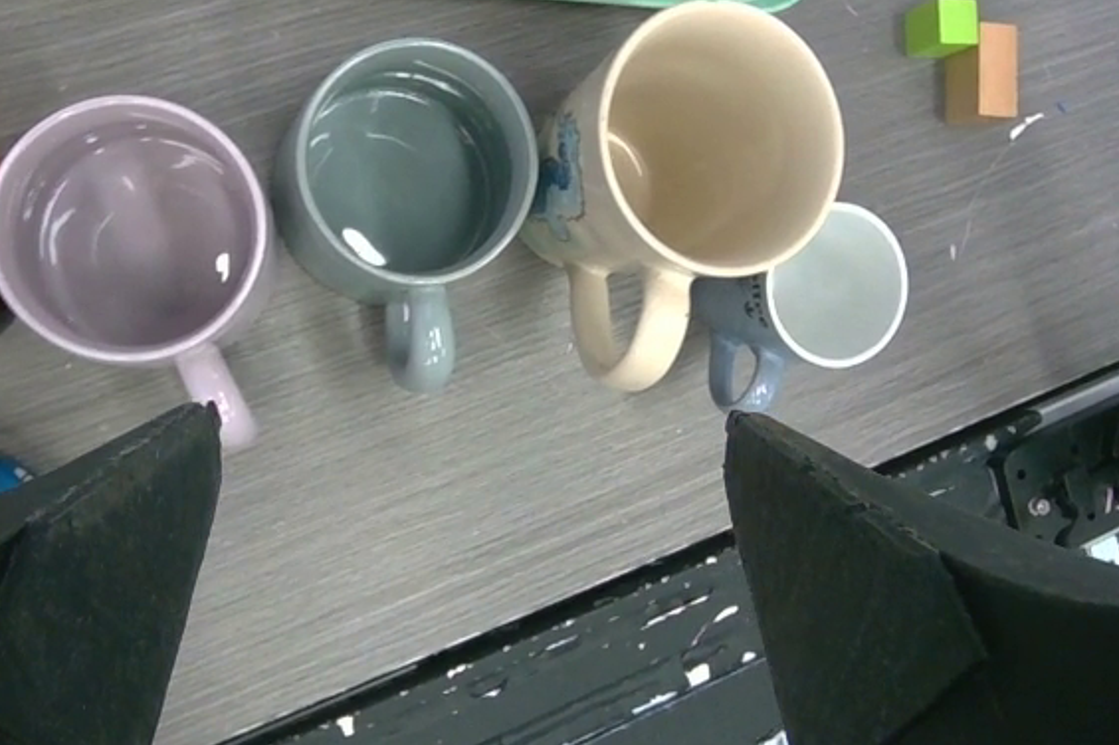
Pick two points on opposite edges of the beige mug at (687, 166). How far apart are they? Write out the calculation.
Actual size: about 13.0 cm
Edge pixels: (569, 278), (811, 52)
Apparent size = sqrt((811 - 569)^2 + (278 - 52)^2) = 331 px
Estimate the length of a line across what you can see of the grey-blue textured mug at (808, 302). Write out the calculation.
Actual size: about 9.2 cm
Edge pixels: (712, 351), (903, 255)
Apparent size = sqrt((903 - 712)^2 + (351 - 255)^2) = 214 px
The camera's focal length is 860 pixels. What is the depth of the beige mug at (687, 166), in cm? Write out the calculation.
Distance = focal length * actual size / apparent size = 860 * 13.0 / 331 = 33.8 cm
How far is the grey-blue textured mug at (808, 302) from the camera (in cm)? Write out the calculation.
Distance = focal length * actual size / apparent size = 860 * 9.2 / 214 = 37.0 cm
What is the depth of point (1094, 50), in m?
0.502
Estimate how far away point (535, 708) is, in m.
0.413
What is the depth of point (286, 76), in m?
0.383
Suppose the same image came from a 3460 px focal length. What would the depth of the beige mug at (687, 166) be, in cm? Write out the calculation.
Distance = focal length * actual size / apparent size = 3460 * 13.0 / 331 = 135.9 cm
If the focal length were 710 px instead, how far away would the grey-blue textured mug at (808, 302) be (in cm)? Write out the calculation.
Distance = focal length * actual size / apparent size = 710 * 9.2 / 214 = 30.5 cm
